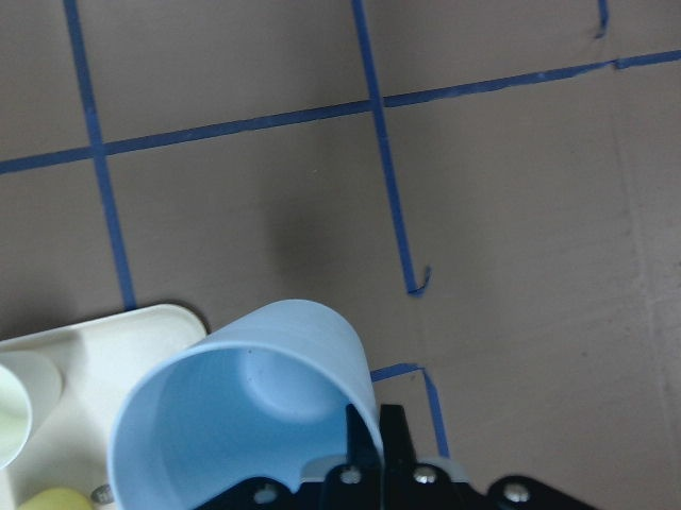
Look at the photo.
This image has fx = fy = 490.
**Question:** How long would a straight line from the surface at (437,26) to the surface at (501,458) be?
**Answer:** 40.9 cm

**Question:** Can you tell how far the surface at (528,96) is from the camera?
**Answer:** 47.1 cm

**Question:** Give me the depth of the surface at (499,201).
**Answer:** 46.6 cm

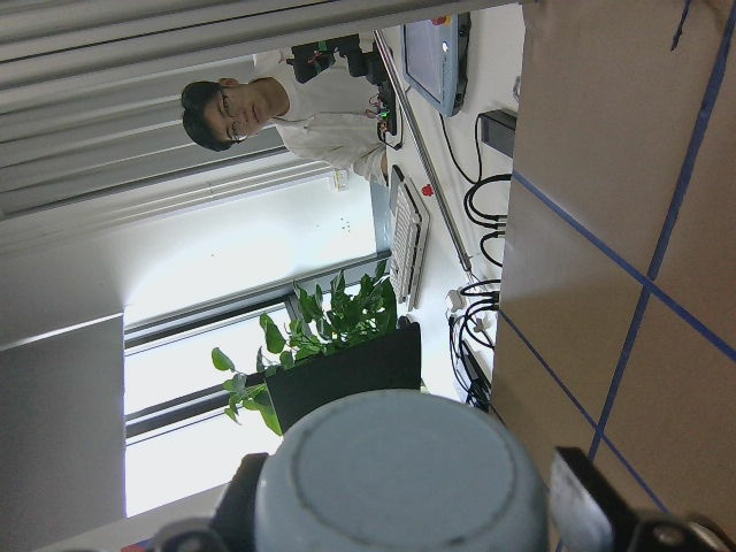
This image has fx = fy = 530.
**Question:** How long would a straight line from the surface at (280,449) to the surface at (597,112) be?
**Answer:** 47.8 cm

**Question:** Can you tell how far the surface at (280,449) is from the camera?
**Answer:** 12.9 cm

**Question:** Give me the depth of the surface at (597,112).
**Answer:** 49.8 cm

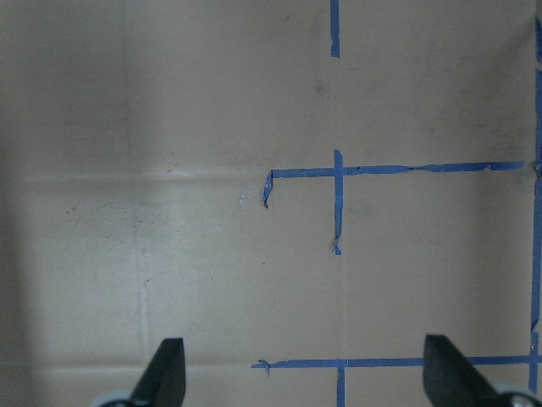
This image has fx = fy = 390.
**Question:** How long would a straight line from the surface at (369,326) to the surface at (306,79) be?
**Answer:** 31.3 cm

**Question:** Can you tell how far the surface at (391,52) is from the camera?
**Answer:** 46.3 cm

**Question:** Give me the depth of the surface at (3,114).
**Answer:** 48.4 cm

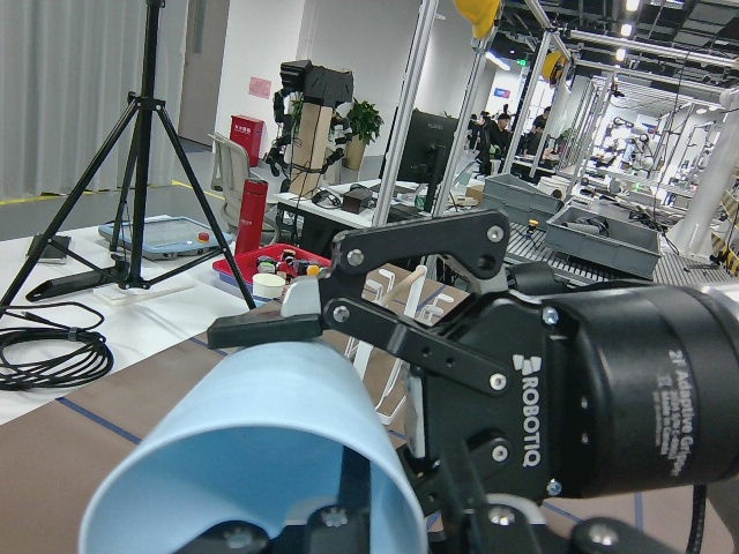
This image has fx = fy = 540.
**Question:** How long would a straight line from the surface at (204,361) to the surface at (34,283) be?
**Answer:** 52.8 cm

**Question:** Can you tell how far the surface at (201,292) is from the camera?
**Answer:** 124.0 cm

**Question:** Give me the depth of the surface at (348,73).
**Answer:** 230.1 cm

